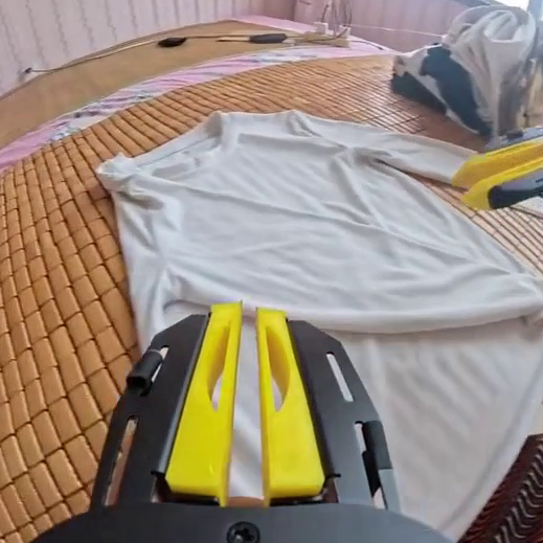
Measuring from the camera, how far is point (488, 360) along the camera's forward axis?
0.246 meters

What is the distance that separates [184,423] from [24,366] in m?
0.278

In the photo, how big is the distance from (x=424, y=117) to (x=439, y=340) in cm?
56.6

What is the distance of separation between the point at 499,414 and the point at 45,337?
46.0 cm

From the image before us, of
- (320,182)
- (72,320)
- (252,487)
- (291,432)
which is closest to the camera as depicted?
(291,432)

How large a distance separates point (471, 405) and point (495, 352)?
71 mm

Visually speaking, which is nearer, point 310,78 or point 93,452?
point 93,452

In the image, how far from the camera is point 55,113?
1.958 ft

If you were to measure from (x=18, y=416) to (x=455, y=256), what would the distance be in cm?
50.5

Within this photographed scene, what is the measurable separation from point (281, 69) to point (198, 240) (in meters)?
0.669

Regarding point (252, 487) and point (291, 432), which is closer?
point (291, 432)

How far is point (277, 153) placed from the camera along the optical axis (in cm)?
43.5

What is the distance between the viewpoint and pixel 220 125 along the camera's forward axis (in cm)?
45.7

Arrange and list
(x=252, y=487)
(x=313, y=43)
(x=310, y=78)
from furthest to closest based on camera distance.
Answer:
(x=313, y=43) → (x=310, y=78) → (x=252, y=487)

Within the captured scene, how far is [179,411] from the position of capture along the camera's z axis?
0.233ft

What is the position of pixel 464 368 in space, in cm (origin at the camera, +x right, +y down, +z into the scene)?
(18.8, 8.9, 24.1)

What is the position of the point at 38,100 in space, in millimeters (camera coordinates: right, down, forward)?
(-743, -585, 694)

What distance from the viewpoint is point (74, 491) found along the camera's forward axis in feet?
0.537

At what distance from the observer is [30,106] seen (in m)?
0.671

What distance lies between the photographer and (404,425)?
0.212 meters

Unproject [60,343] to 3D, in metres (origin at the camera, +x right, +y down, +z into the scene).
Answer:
(-0.210, 0.067, 0.242)

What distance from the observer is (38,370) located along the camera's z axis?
0.223m

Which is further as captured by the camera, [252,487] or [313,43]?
[313,43]
